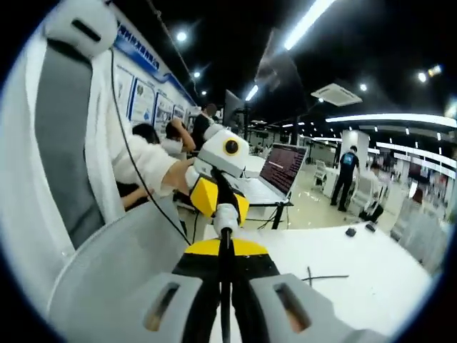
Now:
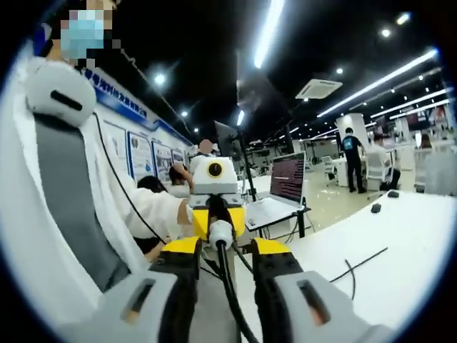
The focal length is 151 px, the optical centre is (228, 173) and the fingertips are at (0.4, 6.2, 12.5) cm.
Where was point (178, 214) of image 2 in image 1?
[167, 173]
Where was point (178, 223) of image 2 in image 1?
[162, 181]
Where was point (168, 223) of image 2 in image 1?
[150, 176]
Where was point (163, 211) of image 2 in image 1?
[150, 163]
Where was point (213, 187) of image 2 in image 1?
[220, 162]
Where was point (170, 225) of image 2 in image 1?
[151, 179]
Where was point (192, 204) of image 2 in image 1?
[198, 169]
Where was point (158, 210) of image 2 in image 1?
[145, 161]
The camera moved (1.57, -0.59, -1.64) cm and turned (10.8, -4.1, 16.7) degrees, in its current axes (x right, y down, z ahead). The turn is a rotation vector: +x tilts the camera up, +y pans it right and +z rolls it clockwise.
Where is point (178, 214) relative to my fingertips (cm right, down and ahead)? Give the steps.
Same point in image 1: (167, 173)
Lens distortion: small
Corrected for the turn = (167, 173) rotated by (-10.8, 4.1, -16.7) degrees = (184, 217)
Disparity in x = 184 - 178 = 6 px, too small to triangulate
Depth ≈ 33.2 cm
Right of the camera ≈ -11.6 cm
Down from the camera ≈ 9.7 cm
Offset = (right, down, depth) - fingertips = (-11.6, 9.7, 33.2) - (0.4, 6.2, 12.5) = (-12.0, 3.5, 20.7) cm
If I closed now, would that point be between the fingertips? no
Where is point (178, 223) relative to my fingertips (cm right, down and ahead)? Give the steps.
Same point in image 1: (162, 181)
Lens distortion: small
Corrected for the turn = (162, 181) rotated by (-10.8, 4.1, -16.7) degrees = (181, 227)
Disparity in y = 227 - 223 = 4 px, too small to triangulate
Depth ≈ 32.5 cm
Right of the camera ≈ -11.7 cm
Down from the camera ≈ 11.6 cm
Offset = (right, down, depth) - fingertips = (-11.7, 11.6, 32.5) - (0.4, 6.2, 12.5) = (-12.1, 5.4, 20.0) cm
If I closed now, would that point be between the fingertips? no
